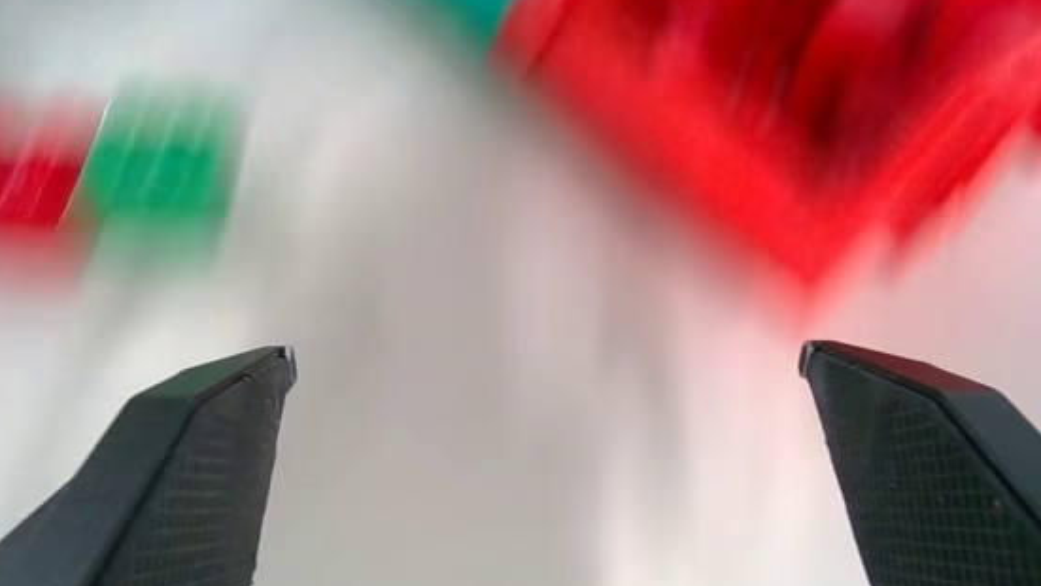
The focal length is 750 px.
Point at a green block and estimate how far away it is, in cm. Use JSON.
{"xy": [163, 155], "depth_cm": 19.3}
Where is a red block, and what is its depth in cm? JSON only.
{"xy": [811, 67], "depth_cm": 23.2}
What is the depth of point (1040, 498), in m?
0.063
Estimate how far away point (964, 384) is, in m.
0.077
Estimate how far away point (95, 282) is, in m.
0.194
